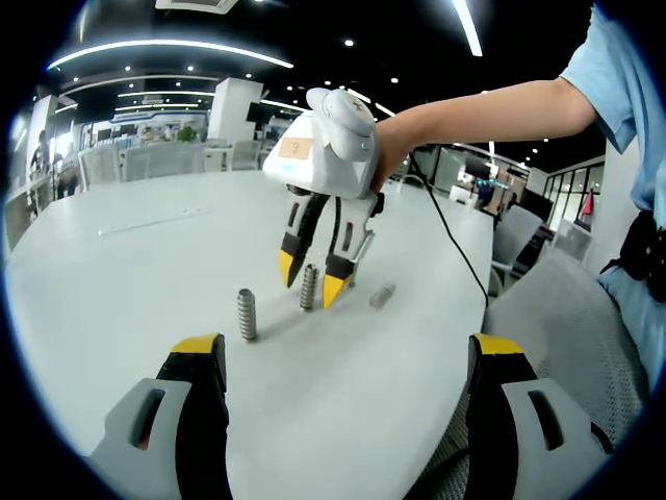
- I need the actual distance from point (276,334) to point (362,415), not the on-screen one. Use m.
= 0.114
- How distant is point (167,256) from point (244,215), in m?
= 0.235
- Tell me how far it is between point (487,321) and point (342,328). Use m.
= 0.239
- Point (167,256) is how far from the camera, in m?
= 0.263
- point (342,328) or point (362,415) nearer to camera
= point (362,415)
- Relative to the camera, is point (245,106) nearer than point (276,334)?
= no
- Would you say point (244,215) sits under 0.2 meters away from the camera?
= no
